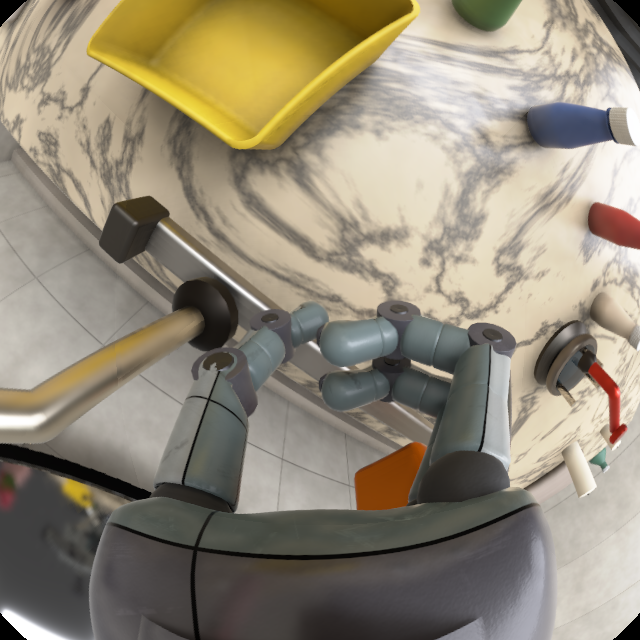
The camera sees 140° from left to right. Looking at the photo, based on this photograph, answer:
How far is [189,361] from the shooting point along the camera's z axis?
3.472 feet

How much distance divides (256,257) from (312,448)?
49.95 inches

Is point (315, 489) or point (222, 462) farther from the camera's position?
point (315, 489)

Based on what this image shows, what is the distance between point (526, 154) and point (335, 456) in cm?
148.8

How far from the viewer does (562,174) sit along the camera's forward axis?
0.148 meters

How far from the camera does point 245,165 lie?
16.4 cm

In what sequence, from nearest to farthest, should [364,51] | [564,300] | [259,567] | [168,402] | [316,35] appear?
[259,567] → [364,51] → [316,35] → [564,300] → [168,402]

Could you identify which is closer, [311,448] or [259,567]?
[259,567]

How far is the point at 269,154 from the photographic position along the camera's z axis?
6.31 inches

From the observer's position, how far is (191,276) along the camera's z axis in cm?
14.8

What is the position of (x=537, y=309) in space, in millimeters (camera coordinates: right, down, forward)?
(245, -12, 223)

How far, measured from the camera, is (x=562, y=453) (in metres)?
0.441

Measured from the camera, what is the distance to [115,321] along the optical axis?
2.815ft

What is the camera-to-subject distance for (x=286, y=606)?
0.015 meters

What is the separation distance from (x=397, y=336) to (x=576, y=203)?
0.285 meters

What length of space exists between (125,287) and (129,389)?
0.535 m

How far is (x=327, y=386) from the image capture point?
0.095 m

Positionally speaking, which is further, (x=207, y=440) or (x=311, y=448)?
(x=311, y=448)

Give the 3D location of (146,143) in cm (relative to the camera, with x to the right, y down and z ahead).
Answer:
(-14.2, -14.4, 14.6)

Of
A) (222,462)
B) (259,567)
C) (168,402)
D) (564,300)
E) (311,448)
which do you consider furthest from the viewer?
(311,448)

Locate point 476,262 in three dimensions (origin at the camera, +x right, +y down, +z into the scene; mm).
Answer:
(139, -51, 200)

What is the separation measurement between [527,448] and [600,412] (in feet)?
1.006

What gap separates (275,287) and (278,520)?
0.193 meters
